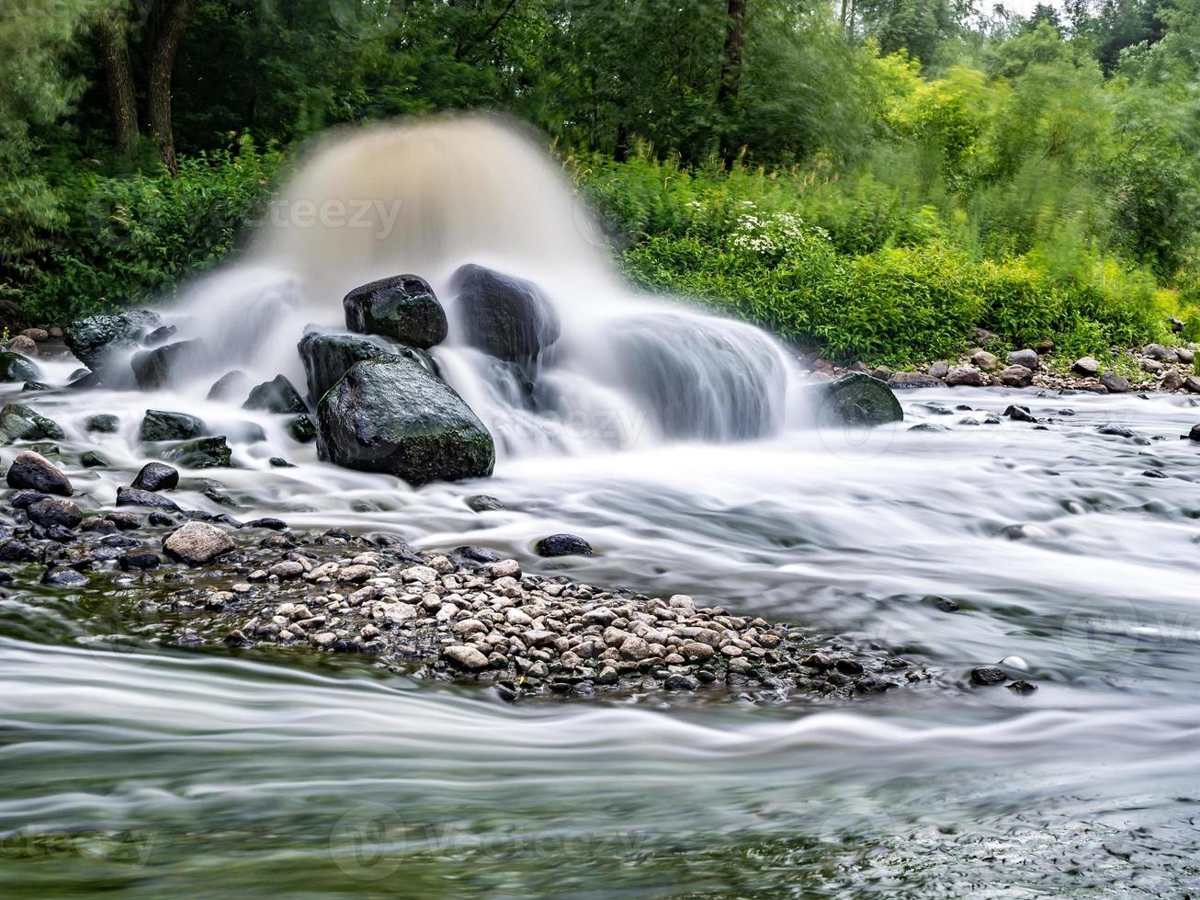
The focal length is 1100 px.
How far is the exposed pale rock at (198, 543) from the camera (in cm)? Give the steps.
Opposite edges: (169, 556), (223, 529)
True size: about 27.8 cm
Size in pixels = sqrt((223 - 169)^2 + (556 - 529)^2) = 60 px
Depth = focal length * true size / size in pixels = 1100 * 27.8 / 60 = 509.7 cm
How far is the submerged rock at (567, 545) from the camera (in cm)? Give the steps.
Opposite edges: (535, 548), (592, 547)
True size: about 29.3 cm
Size in pixels = sqrt((592 - 535)^2 + (548 - 547)^2) = 57 px
Depth = focal length * true size / size in pixels = 1100 * 29.3 / 57 = 565.4 cm
